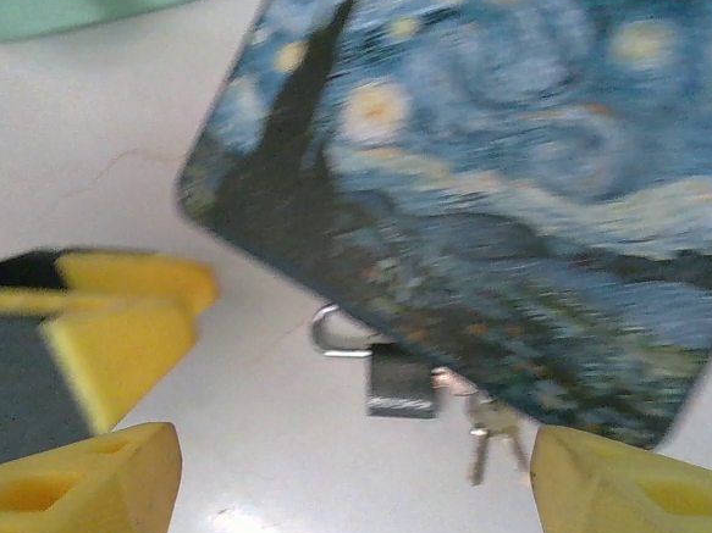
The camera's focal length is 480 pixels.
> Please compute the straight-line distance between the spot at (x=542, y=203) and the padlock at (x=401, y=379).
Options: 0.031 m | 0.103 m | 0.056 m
0.103 m
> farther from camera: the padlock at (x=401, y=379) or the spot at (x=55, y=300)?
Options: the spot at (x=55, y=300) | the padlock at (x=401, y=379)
the padlock at (x=401, y=379)
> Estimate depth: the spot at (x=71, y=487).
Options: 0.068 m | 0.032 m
0.068 m
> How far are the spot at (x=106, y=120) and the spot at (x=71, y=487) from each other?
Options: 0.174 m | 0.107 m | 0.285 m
0.285 m
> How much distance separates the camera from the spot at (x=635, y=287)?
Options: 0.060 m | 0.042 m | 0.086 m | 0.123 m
0.123 m
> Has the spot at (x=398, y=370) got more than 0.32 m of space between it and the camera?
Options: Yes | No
No
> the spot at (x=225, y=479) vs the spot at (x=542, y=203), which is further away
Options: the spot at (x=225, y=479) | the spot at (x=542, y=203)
the spot at (x=225, y=479)
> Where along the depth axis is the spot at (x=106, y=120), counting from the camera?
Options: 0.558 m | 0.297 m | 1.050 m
0.297 m
